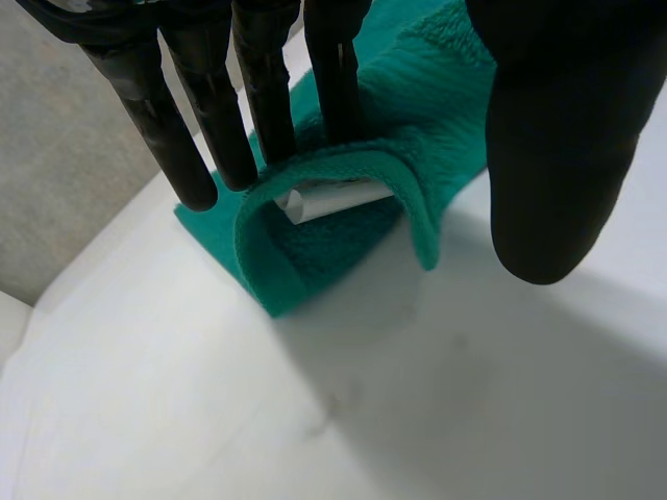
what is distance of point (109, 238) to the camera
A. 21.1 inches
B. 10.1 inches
A
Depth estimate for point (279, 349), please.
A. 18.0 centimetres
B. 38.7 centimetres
A
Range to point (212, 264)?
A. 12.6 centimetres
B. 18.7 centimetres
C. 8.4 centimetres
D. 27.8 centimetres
D
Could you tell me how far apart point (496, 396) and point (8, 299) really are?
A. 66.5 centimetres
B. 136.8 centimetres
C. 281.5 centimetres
A
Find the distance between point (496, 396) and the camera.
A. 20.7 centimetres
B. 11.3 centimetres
B
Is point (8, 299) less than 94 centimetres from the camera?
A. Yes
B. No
A
